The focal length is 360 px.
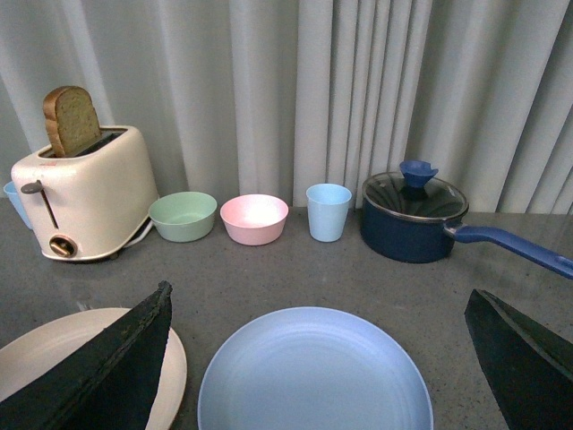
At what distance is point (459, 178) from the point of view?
2.350ft

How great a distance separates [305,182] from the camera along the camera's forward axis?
0.695m

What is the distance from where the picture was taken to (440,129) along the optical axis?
64.3cm

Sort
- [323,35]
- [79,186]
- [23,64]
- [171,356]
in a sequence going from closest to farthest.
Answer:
1. [171,356]
2. [79,186]
3. [323,35]
4. [23,64]

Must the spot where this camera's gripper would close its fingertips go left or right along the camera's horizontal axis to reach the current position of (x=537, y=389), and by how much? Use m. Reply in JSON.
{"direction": "right", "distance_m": 0.046}

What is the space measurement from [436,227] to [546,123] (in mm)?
312

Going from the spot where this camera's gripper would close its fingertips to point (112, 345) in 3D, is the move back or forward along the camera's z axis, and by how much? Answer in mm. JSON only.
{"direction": "back", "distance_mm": 26}

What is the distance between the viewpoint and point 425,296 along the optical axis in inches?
19.67

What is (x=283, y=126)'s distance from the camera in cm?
66.5

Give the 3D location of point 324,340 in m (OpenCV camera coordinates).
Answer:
(0.045, 0.145, 0.424)

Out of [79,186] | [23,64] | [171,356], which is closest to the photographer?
[171,356]

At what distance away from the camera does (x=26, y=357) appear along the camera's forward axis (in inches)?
15.17

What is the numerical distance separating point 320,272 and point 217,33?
0.426 m

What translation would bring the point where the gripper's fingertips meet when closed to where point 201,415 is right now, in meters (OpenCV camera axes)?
(-0.085, 0.156, 0.222)

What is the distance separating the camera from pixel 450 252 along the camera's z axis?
58.6 cm

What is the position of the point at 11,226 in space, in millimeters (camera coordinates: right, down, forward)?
(-505, 13, 646)

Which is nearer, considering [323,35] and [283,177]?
[323,35]

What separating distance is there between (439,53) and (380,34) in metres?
0.121

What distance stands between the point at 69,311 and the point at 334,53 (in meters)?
0.541

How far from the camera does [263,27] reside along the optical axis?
0.548m

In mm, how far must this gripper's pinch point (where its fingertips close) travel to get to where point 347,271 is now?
458

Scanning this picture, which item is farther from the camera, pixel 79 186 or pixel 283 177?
pixel 283 177

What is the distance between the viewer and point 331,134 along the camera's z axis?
2.106ft

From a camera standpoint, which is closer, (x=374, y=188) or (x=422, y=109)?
(x=374, y=188)

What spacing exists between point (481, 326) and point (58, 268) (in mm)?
609

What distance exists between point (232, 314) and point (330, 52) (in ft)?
1.394

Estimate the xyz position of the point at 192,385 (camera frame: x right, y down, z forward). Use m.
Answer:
(-0.100, 0.178, 0.378)
